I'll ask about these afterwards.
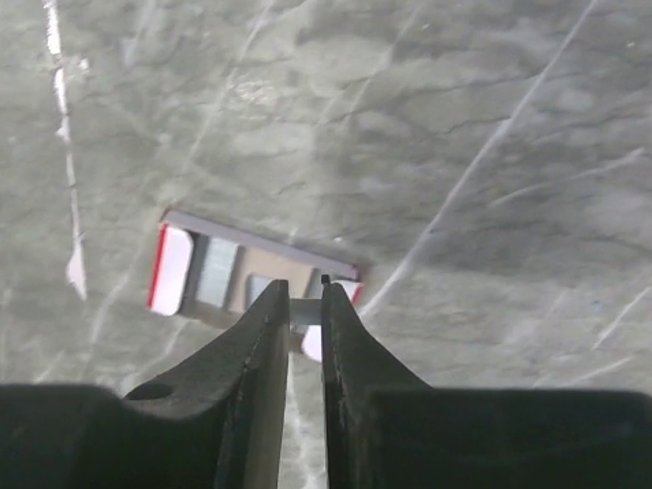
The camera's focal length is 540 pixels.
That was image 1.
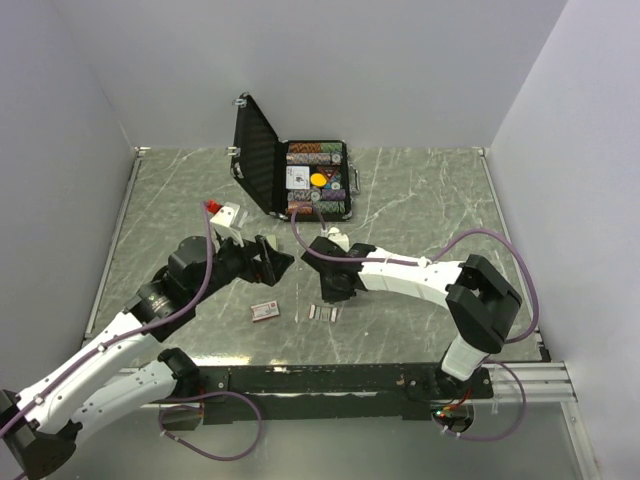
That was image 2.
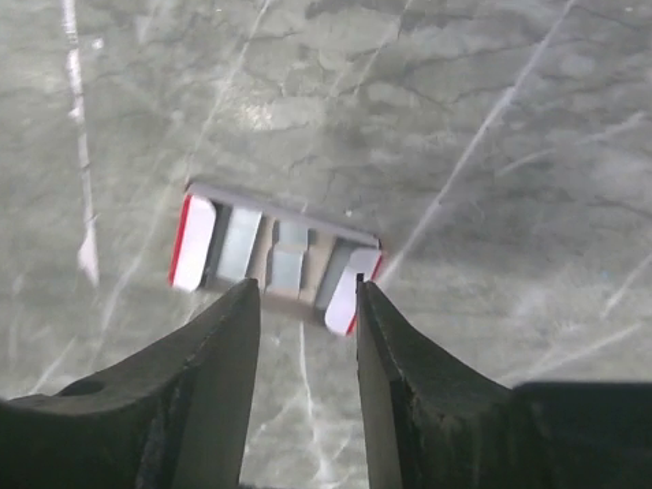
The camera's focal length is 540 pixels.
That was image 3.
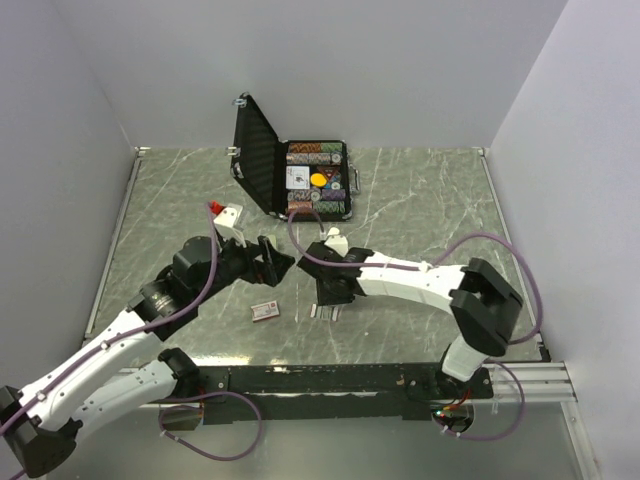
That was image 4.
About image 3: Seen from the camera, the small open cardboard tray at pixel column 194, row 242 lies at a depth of 18.3 centimeters.
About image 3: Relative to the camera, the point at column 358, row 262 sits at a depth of 19.3 centimeters.
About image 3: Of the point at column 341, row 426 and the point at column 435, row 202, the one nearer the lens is the point at column 435, row 202.
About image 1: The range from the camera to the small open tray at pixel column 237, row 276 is 19.3 centimeters.
